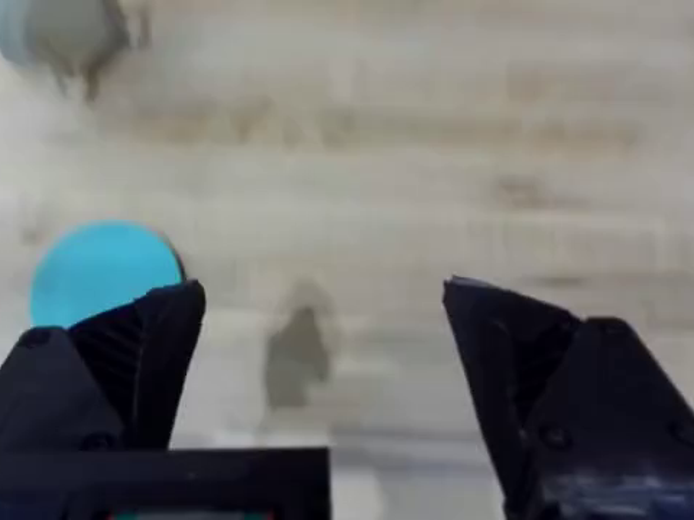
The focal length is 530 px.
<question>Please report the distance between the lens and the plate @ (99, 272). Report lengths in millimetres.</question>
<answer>394</answer>
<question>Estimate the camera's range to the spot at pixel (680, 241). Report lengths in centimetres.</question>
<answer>41.7</answer>
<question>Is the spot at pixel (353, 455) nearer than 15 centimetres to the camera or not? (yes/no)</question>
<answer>No.</answer>
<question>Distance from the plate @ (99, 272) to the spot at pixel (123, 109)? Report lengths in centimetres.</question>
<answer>13.9</answer>
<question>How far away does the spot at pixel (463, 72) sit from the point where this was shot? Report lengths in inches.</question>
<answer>17.5</answer>
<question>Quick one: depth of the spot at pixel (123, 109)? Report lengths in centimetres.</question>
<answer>42.8</answer>
